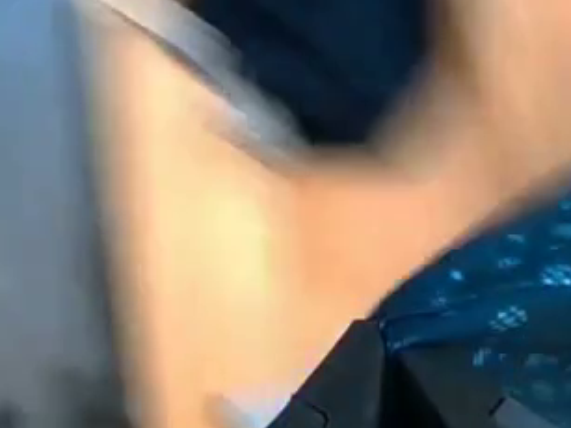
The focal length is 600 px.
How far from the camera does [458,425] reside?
0.211 feet

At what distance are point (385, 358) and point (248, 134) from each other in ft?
0.795

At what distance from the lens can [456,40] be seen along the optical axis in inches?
11.49

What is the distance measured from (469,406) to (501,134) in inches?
8.76

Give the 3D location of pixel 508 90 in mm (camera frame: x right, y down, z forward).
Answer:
(103, -57, 273)

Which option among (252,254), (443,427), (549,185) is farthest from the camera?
(252,254)

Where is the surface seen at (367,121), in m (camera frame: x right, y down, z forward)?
(0.038, -0.042, 0.279)

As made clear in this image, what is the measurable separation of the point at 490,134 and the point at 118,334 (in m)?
0.233

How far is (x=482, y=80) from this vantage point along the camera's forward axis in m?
0.280

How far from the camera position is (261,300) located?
1.026ft

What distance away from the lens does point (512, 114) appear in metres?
0.269

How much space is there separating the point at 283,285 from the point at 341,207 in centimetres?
5.0

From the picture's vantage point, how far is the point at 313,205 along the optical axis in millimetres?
310

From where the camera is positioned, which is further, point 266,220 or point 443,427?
point 266,220

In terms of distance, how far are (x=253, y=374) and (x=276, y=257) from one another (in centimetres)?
6.1

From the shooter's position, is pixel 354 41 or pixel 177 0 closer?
pixel 354 41

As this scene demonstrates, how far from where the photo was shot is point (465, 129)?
0.279 meters

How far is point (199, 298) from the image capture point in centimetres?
33.3

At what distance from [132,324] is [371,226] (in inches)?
6.09

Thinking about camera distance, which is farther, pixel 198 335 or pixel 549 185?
pixel 198 335

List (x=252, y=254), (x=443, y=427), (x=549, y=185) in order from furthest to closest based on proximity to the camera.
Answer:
(x=252, y=254) → (x=549, y=185) → (x=443, y=427)

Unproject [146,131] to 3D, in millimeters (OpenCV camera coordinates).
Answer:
(-86, -51, 384)

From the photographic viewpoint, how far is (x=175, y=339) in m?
0.335
